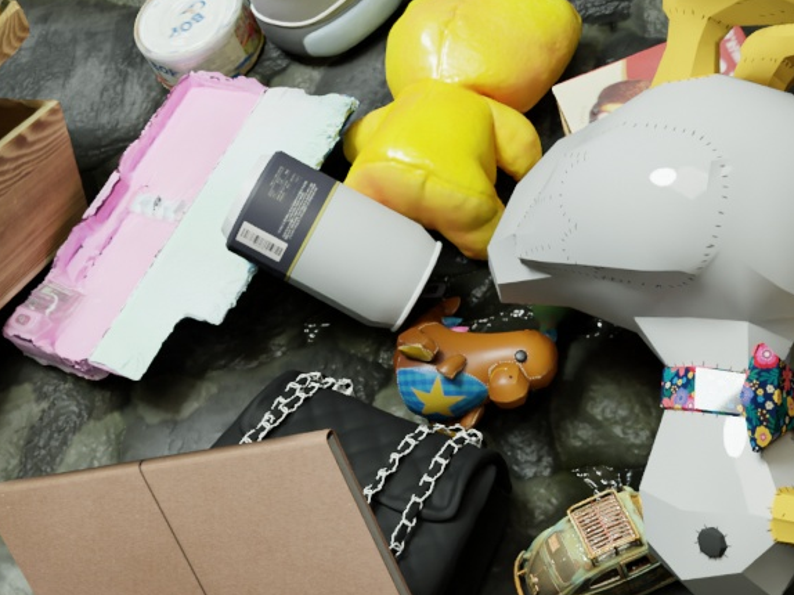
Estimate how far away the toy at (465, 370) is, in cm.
69.8
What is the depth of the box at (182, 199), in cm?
80.5
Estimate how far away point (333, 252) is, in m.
0.687
